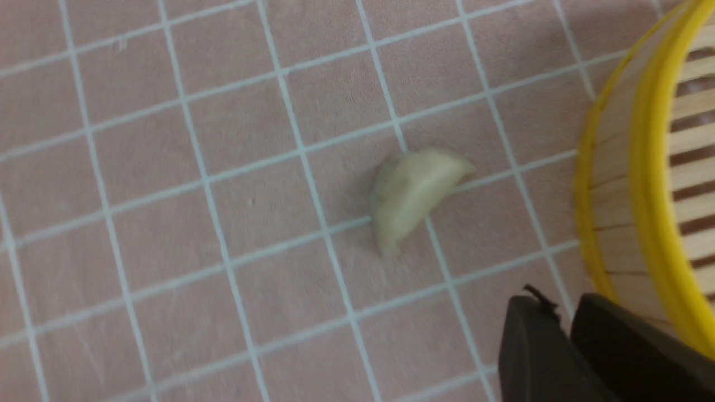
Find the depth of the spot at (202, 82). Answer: It's about 24.5 cm away.
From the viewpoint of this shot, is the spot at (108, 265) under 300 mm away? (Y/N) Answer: Y
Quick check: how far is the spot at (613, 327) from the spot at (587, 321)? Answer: Around 1.0 cm.
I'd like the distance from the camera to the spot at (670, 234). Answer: It's roughly 17.1 cm from the lens.
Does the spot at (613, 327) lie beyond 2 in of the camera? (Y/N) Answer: Y
